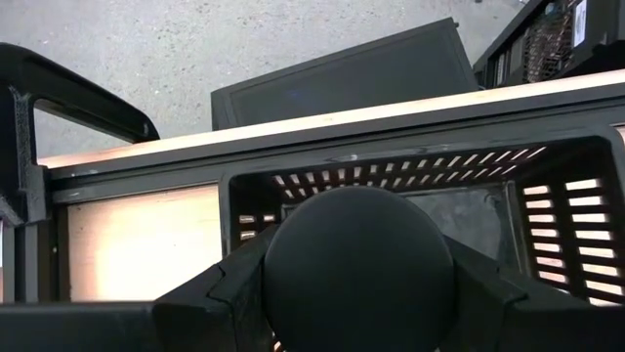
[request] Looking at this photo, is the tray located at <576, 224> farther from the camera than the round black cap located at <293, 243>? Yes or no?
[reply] Yes
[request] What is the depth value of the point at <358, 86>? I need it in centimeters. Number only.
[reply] 56.5
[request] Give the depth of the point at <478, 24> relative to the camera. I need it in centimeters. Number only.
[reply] 109.3
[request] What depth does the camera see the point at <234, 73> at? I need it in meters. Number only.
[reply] 1.095
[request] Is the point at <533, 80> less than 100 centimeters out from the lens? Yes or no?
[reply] Yes
